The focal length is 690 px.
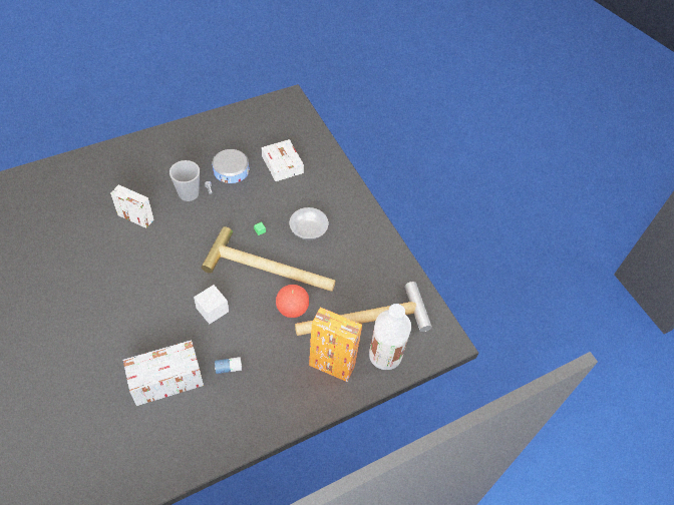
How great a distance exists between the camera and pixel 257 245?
156.1 centimetres

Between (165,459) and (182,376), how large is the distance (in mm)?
152

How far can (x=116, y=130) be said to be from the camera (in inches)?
110.87

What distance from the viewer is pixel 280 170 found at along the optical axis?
164.8cm

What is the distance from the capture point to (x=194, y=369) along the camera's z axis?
4.290ft

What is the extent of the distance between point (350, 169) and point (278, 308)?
44.5 centimetres

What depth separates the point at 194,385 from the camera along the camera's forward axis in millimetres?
1350

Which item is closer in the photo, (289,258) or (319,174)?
(289,258)

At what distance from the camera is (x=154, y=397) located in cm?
133.3

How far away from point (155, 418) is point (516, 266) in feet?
5.289

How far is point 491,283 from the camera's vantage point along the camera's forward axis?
250.5cm

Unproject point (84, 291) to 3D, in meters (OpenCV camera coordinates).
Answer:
(-0.528, 0.081, 1.471)

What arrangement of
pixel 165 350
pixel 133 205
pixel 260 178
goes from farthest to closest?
pixel 260 178
pixel 133 205
pixel 165 350

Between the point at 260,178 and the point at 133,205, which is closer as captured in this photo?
the point at 133,205

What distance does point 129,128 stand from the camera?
9.273 ft

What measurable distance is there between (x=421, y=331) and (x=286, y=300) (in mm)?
293

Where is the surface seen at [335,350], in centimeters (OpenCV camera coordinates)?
(-0.3, 18.3, 129.9)

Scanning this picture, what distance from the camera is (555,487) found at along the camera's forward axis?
2.096 m

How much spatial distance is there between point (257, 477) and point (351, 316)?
0.865 m

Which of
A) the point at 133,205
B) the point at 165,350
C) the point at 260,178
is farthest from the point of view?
the point at 260,178

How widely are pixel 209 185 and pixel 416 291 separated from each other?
549 mm

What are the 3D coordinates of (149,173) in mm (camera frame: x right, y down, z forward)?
(-443, -187, 1660)
